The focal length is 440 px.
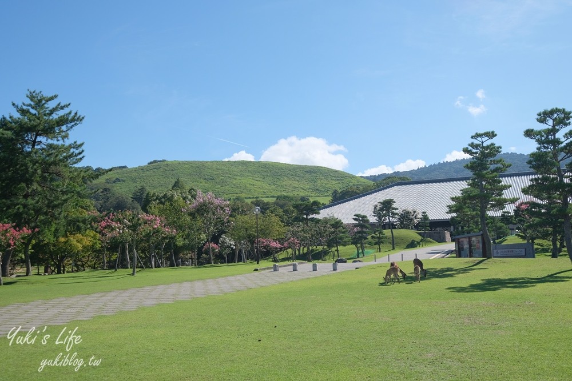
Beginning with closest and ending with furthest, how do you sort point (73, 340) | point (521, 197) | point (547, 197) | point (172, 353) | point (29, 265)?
point (172, 353)
point (73, 340)
point (547, 197)
point (29, 265)
point (521, 197)

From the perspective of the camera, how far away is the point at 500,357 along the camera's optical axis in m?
6.84

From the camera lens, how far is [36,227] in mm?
33719

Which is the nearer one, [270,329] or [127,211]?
[270,329]

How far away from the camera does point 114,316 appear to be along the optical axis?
1305cm

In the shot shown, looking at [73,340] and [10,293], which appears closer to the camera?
[73,340]

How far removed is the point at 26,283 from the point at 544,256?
123 feet

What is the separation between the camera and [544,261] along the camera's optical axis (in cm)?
2531

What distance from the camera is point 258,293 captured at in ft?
60.1

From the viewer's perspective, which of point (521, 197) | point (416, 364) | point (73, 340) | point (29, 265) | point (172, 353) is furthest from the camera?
point (521, 197)

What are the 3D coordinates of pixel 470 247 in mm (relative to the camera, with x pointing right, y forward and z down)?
(14461, 34531, 4484)

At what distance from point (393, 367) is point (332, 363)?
96cm

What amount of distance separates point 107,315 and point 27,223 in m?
26.0

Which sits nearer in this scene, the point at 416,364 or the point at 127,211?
the point at 416,364

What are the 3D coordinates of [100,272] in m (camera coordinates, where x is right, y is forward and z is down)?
(-16.63, 39.59, 7.40)

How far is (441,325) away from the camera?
9.48 meters

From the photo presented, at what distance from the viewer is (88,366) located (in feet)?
24.7

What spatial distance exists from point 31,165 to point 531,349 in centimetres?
3438

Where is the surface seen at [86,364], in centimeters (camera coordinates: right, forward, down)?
(-348, 767, 303)

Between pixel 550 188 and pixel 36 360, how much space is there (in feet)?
72.6

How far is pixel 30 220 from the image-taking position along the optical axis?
3434 cm

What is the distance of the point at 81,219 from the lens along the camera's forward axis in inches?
1426

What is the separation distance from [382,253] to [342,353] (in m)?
44.3
